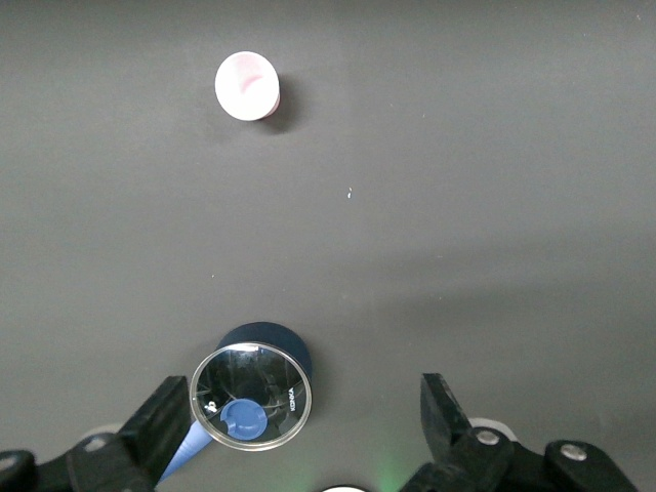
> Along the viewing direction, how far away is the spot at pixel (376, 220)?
583mm.
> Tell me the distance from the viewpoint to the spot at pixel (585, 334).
617mm.
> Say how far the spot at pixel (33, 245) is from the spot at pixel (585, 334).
861mm.
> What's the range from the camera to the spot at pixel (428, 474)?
85mm.
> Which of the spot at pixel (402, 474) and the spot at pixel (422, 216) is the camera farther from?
The spot at pixel (402, 474).
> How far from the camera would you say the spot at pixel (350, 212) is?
581mm.
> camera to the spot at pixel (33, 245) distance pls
594mm.
